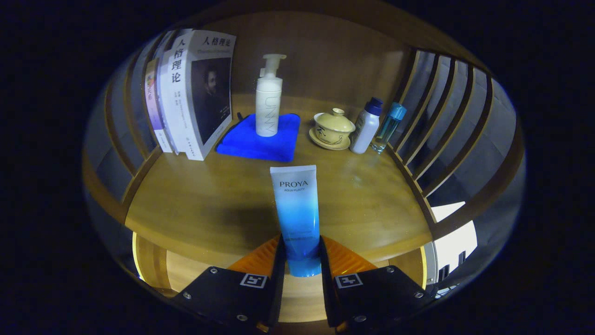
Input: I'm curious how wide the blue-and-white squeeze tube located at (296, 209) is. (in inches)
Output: approximately 1.3 inches
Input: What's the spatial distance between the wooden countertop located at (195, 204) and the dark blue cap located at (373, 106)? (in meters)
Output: approximately 0.330 meters
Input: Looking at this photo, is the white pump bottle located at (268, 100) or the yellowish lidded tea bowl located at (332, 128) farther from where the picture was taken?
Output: the yellowish lidded tea bowl
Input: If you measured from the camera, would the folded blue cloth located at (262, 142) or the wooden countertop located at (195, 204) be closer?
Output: the wooden countertop
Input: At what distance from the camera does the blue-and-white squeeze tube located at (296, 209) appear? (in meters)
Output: approximately 0.119 meters
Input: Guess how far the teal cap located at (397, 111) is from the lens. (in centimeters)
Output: approximately 23.5 centimeters
